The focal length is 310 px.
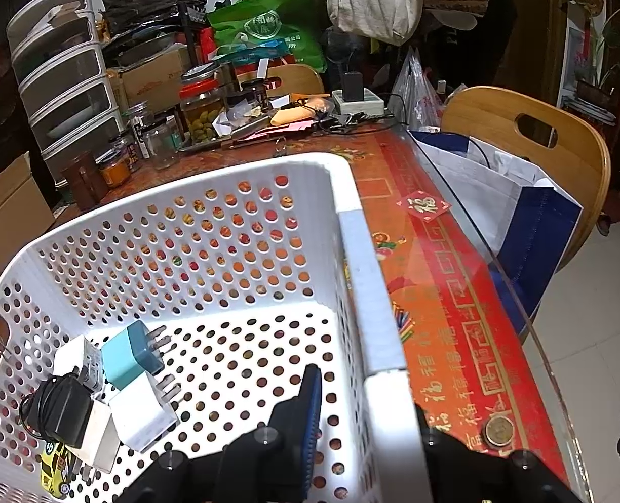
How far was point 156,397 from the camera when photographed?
0.560 ft

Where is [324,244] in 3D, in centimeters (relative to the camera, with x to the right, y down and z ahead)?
(0.9, -0.4, 20.2)

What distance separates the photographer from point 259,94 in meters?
0.69

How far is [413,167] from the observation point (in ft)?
1.40

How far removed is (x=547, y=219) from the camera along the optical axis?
1.248 ft

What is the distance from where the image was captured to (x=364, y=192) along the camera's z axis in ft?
1.27

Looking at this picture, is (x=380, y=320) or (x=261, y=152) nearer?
(x=380, y=320)

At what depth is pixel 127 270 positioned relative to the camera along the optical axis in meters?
0.22

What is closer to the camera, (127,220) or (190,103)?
(127,220)

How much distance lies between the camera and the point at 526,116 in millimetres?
453

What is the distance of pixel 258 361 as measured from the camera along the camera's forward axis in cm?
20.7

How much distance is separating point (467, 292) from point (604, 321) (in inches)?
53.07

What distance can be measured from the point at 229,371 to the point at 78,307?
18.3cm

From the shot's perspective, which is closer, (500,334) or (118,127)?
(500,334)

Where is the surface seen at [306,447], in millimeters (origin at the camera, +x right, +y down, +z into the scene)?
(-2, 54, 74)

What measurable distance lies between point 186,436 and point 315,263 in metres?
0.15

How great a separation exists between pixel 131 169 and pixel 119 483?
0.67 meters
